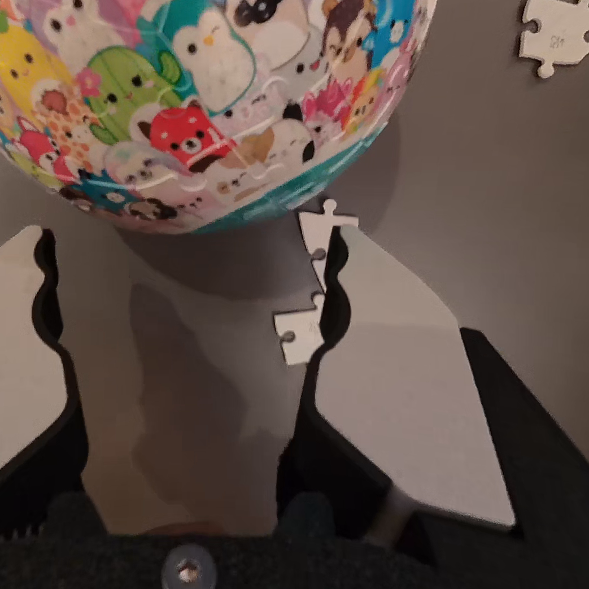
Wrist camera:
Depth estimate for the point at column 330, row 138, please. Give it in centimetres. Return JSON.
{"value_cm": 10.0}
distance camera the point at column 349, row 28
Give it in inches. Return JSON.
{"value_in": 3.3}
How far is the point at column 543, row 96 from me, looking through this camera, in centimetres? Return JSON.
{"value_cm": 20.6}
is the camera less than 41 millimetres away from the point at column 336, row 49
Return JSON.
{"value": false}
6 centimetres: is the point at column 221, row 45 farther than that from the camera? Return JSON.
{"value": true}
